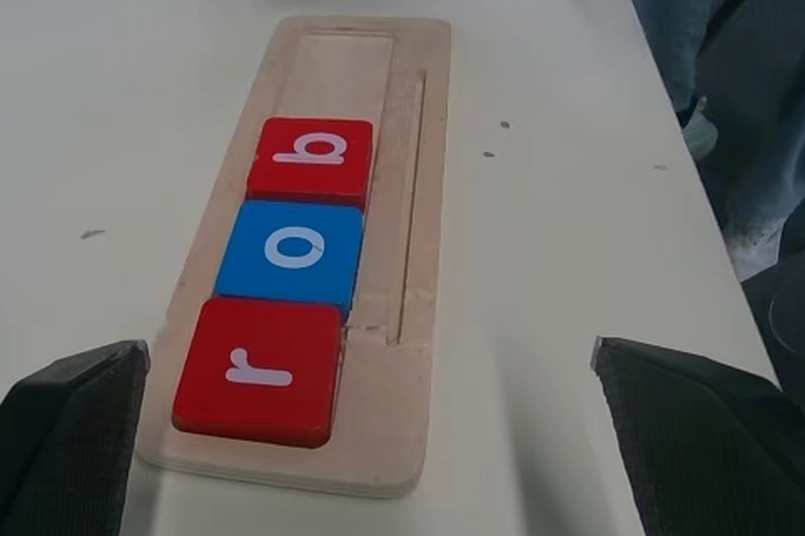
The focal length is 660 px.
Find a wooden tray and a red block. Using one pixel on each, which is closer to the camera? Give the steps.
Wooden tray: pixel (373, 69), depth ≈ 21.0 cm
Red block: pixel (261, 364), depth ≈ 13.3 cm
Depths: 13.3 < 21.0
Closer: red block
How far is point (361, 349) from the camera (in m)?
0.139
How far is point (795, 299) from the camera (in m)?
0.291
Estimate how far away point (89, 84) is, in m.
0.219
